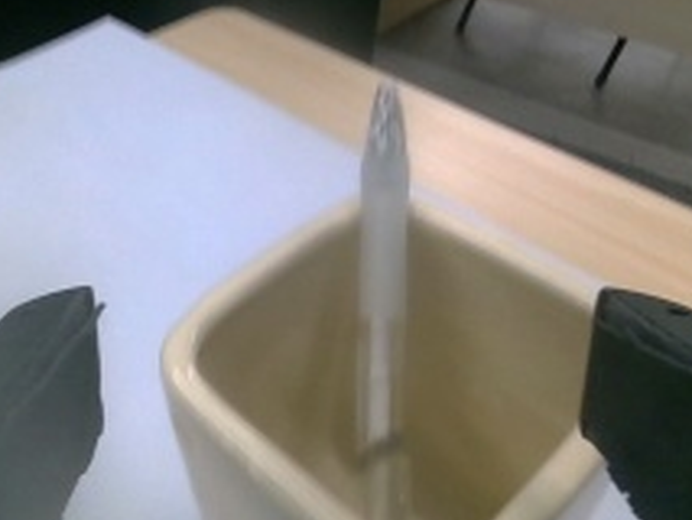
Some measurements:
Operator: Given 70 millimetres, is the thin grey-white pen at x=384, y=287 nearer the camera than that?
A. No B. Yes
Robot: A
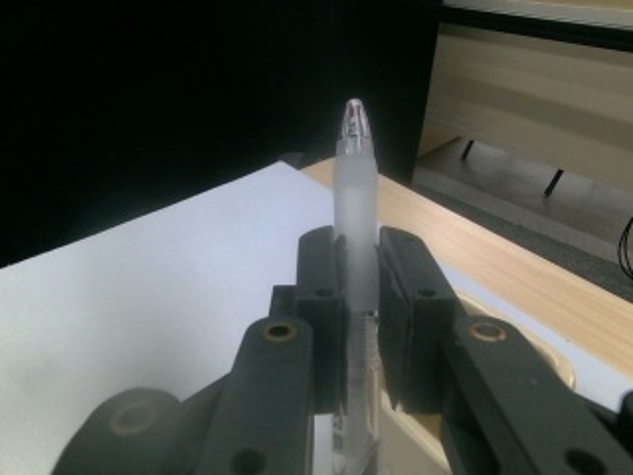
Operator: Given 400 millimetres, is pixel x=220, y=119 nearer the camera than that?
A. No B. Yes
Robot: A
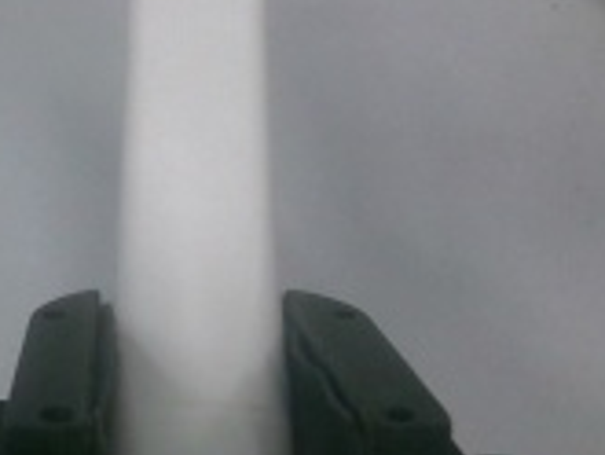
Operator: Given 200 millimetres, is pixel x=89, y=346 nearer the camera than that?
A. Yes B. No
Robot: A
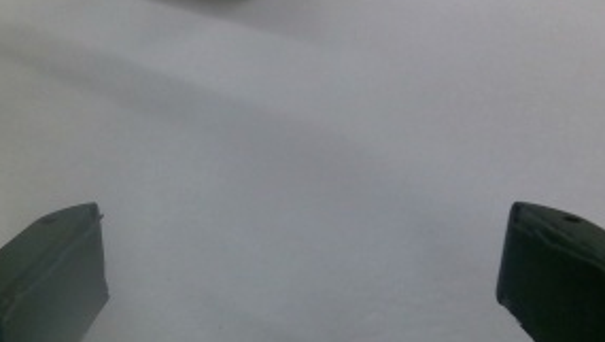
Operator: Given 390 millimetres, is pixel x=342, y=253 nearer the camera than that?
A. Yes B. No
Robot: A
